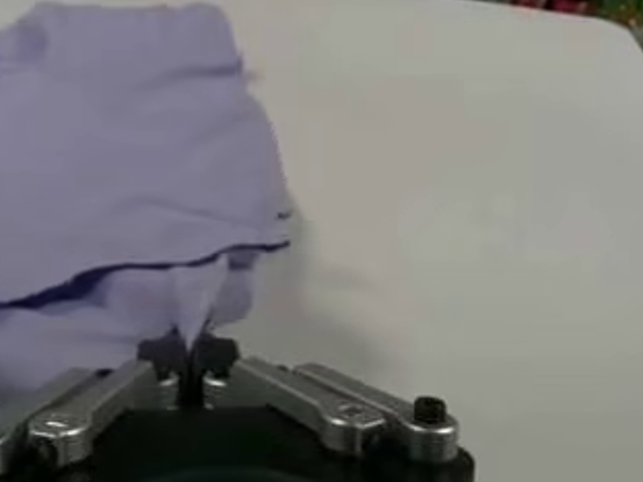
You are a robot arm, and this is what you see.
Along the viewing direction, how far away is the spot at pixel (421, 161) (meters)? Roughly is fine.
0.45
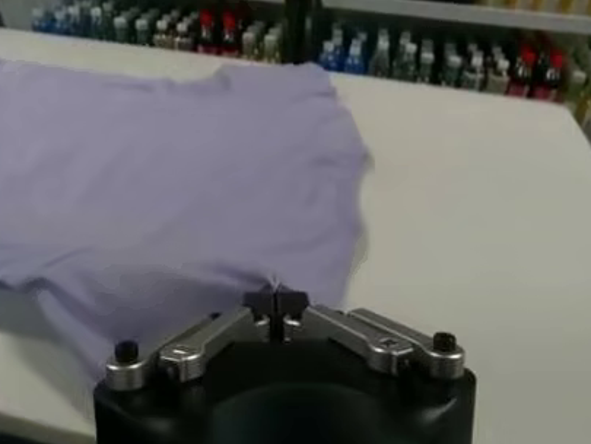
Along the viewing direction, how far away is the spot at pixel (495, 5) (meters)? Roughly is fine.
1.35
